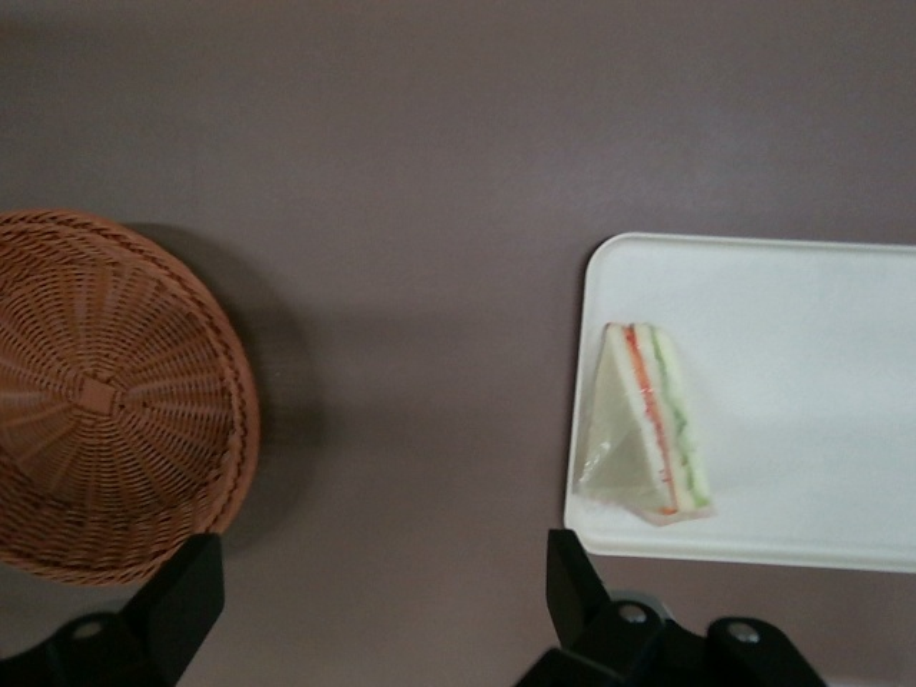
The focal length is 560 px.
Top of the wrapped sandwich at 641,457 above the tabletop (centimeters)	3.8
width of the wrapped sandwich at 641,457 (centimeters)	7.9
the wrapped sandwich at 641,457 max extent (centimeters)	16.5
